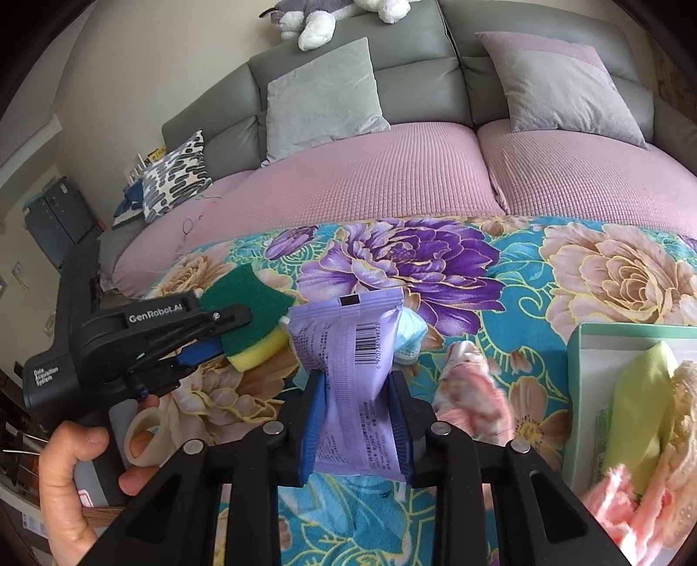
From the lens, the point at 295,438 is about 7.4 cm away.
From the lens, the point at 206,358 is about 19.5 cm away.
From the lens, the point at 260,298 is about 22.2 cm away.
